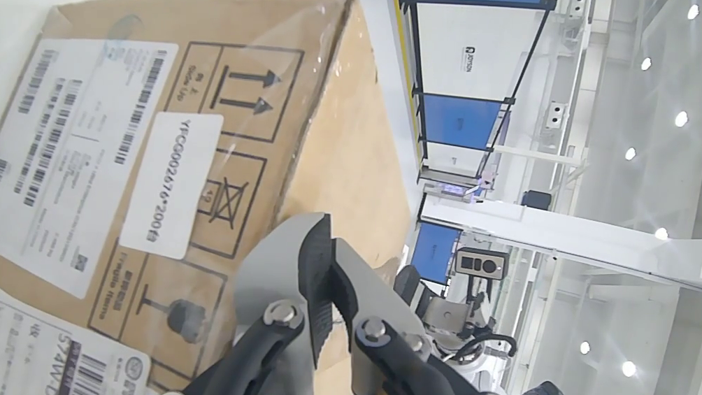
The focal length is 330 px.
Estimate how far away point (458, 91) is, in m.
3.54
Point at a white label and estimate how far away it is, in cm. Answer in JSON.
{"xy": [57, 171], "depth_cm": 12.8}
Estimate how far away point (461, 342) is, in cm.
38.8
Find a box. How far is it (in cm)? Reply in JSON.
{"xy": [163, 130], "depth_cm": 11.7}
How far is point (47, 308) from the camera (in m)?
0.12
